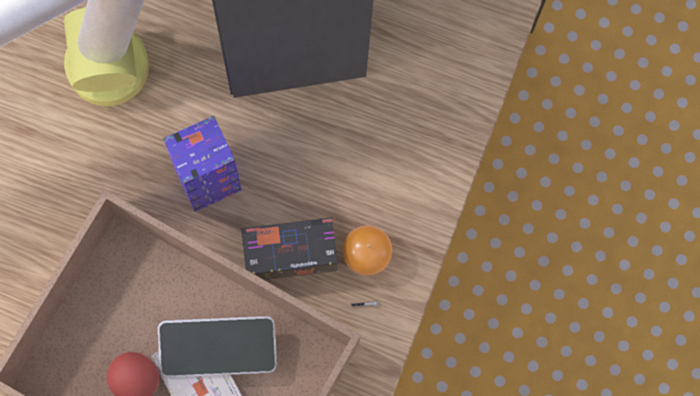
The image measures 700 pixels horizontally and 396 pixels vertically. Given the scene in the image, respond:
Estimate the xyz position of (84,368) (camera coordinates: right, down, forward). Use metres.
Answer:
(-0.370, 0.238, 2.457)

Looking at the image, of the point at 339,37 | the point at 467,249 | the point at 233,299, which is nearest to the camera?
the point at 339,37

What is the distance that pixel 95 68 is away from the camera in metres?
2.402

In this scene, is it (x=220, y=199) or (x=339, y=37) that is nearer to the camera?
(x=339, y=37)

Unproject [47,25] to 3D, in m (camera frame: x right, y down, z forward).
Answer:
(-0.439, -0.250, 2.556)

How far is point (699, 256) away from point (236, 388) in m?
1.088

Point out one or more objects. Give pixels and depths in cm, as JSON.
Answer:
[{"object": "box", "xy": [203, 163], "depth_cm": 231.6}]

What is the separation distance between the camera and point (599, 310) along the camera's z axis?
3.146 metres

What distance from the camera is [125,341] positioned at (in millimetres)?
2465

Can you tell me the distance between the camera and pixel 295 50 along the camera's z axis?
235.4 centimetres

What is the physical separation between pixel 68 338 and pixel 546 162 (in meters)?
1.081

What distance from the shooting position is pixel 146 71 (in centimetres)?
252.1

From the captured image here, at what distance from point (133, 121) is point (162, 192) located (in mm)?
113

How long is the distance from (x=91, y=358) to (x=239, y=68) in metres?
0.458

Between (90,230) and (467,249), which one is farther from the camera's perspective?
(467,249)

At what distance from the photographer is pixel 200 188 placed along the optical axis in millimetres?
2379

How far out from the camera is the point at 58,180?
2512 mm

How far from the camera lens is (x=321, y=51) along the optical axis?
2.379 m
